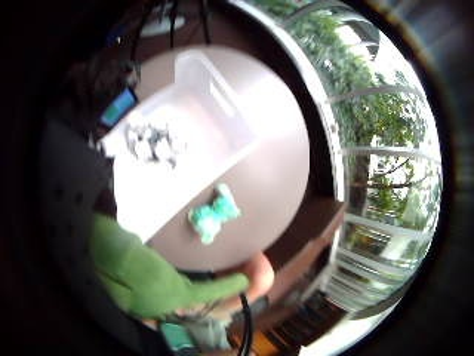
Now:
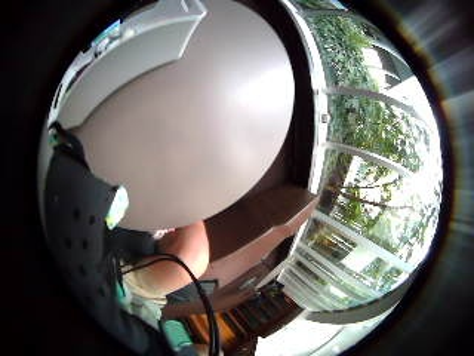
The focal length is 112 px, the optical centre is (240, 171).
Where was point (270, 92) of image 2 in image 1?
[292, 147]
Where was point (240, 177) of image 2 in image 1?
[283, 215]
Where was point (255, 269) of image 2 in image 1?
[298, 283]
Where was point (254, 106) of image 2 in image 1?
[284, 164]
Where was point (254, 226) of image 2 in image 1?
[294, 243]
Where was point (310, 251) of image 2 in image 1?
[350, 254]
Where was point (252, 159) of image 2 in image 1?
[289, 200]
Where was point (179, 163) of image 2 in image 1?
[247, 219]
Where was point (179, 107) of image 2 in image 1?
[241, 186]
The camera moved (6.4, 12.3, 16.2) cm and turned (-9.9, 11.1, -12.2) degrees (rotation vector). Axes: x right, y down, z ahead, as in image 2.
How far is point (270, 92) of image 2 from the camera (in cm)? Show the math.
Same point in image 1: (292, 147)
Lens distortion: too large to triangulate
Estimated depth ≈ 32.5 cm
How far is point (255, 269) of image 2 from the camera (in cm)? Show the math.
Same point in image 1: (298, 283)
Lens distortion: too large to triangulate
Estimated depth ≈ 211.6 cm
